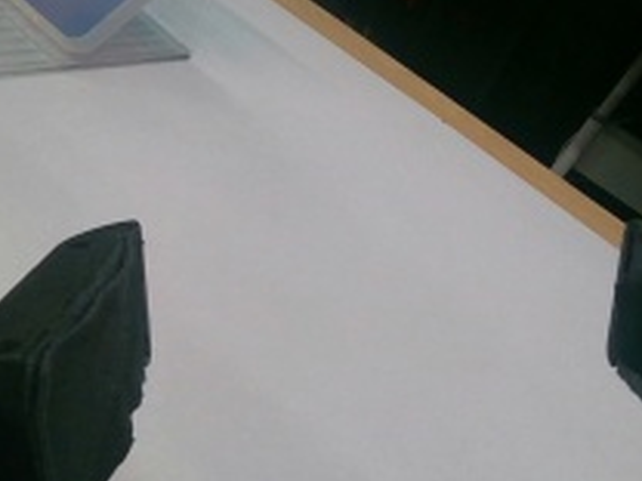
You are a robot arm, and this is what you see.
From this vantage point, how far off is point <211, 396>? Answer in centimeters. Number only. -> 22.2
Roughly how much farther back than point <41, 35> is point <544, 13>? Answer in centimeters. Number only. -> 138.7
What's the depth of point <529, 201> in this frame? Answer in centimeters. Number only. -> 43.0
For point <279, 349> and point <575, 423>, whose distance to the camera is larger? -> point <575, 423>
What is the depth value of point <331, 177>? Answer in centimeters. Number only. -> 35.4
